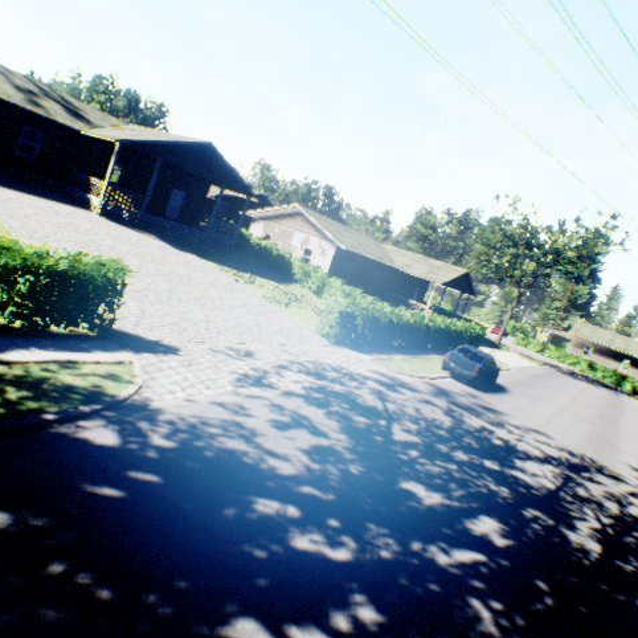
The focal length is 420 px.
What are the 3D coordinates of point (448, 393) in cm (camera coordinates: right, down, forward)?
(531, 301, 1751)

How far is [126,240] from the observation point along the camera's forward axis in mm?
21346

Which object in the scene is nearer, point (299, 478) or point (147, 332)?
point (299, 478)

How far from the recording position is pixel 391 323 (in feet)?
73.2

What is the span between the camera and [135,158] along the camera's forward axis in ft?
94.9

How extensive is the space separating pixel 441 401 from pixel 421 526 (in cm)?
890

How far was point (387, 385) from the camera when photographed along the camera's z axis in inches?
605

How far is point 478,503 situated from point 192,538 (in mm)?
6098

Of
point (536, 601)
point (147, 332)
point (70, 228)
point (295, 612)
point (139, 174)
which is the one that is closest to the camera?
point (295, 612)

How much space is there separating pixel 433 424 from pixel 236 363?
617cm

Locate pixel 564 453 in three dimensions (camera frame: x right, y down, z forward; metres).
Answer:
(8.58, 4.63, 14.94)

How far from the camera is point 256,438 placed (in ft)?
27.6

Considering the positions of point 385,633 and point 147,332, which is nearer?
point 385,633

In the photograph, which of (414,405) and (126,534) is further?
(414,405)

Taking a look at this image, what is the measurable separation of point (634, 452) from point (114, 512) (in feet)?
72.0

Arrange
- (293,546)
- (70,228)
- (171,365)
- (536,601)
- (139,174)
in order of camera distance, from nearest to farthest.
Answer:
(293,546) < (536,601) < (171,365) < (70,228) < (139,174)

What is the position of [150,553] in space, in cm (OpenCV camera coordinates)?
(-189, 262, 506)

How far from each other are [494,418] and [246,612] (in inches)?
536

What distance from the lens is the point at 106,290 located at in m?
11.0

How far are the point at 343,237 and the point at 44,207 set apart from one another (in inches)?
856

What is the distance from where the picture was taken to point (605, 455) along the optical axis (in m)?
16.6

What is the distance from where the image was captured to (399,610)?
5.50 m

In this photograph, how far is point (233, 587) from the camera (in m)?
5.01
